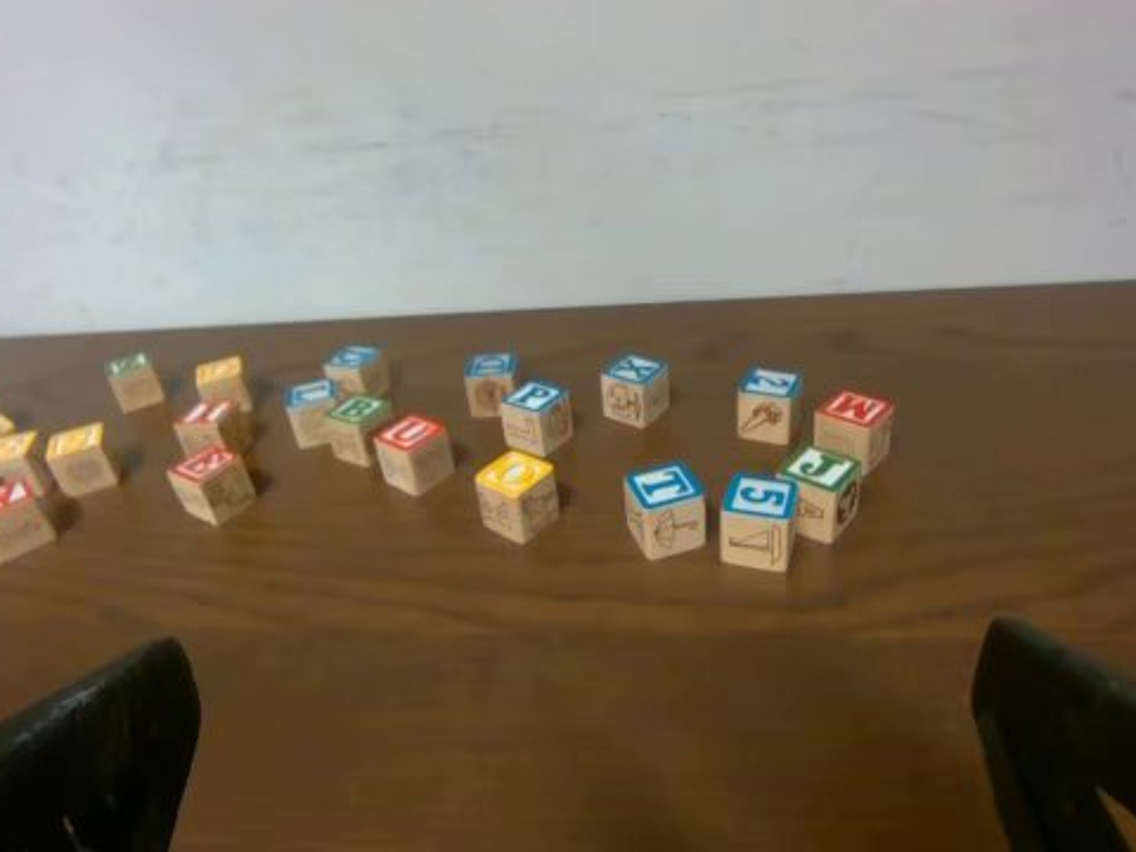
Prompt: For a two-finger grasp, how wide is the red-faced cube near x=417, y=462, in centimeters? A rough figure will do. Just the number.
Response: 4

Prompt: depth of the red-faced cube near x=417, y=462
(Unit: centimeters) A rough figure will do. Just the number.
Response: 41

